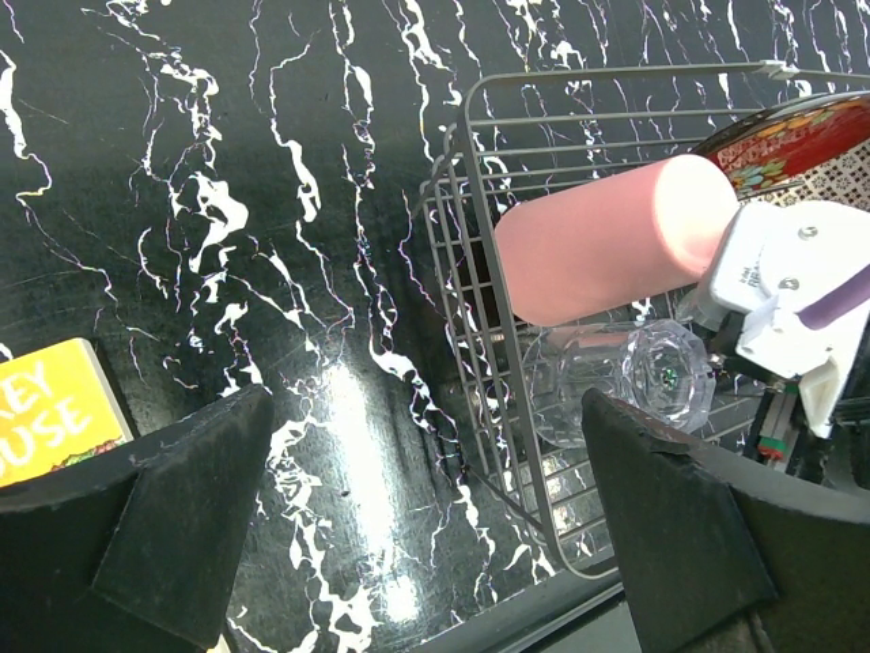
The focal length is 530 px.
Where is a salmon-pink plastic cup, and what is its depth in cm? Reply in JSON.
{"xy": [612, 238], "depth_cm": 26.0}
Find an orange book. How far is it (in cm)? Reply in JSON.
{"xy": [55, 429], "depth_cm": 24.5}
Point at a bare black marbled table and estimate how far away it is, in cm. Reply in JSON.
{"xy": [204, 163], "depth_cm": 30.9}
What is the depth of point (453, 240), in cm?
37.0
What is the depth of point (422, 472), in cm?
34.4
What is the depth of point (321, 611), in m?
0.310
